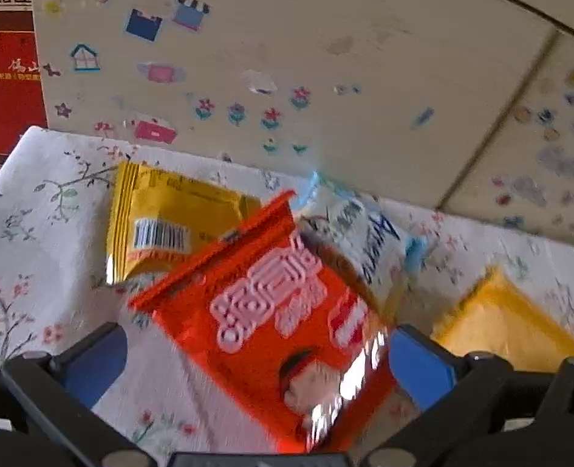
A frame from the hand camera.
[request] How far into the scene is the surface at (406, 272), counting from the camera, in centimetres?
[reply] Roughly 24.7cm.
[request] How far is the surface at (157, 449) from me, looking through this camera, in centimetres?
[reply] 16.3cm from the camera.
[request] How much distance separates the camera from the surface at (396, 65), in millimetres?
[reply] 212mm from the camera.
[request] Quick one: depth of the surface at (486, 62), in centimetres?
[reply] Somewhere near 20.5cm.
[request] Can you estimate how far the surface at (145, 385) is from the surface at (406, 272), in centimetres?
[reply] About 15.0cm apart.
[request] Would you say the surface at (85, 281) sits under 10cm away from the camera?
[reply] no
